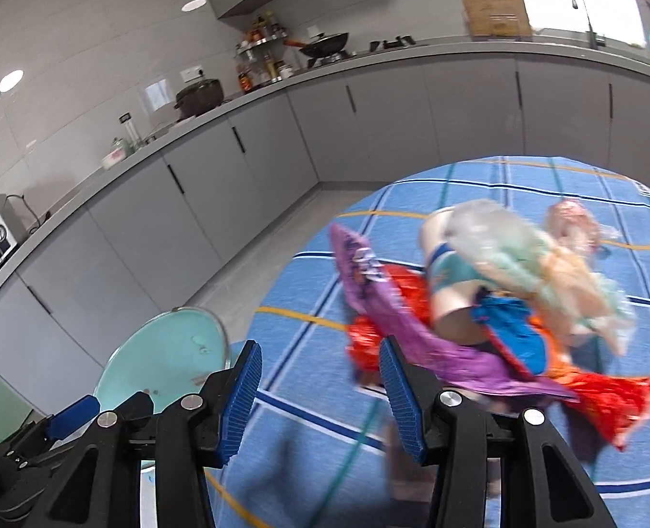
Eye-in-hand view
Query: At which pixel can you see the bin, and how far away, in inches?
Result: <163, 345>, 14.2 inches
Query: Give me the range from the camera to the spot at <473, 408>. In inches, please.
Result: The camera is 2.8 inches from the spot at <473, 408>.
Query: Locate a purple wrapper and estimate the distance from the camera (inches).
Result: <384, 306>, 6.2 inches
